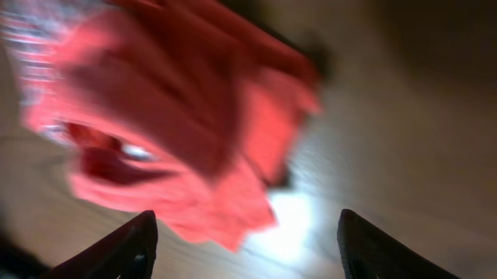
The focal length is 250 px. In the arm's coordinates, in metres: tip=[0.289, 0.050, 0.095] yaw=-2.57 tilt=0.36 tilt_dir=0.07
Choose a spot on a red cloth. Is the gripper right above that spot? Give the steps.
Red cloth: at (183, 85)
Spot straight below the gripper: (284, 161)
Gap right in the image ≈ -0.055 m
Gap up in the image ≈ 0.051 m
Image right, in the arm's axes = (cos(yaw), sin(yaw)) = (cos(-2.57), sin(-2.57)) = (-0.841, -0.541)
Image up, in the arm's axes = (-sin(yaw), cos(yaw)) = (0.541, -0.841)
Move = gap right × image right + gap up × image up = -0.055 × (-0.841, -0.541) + 0.051 × (0.541, -0.841) = (0.074, -0.013) m
New position = tip + move = (0.289, 0.050) + (0.074, -0.013) = (0.363, 0.037) m
Length of the move = √(0.074² + (-0.013)²) = 0.075 m
Lined up (within 0.02 m)? 0.075 ≥ 0.02, so no
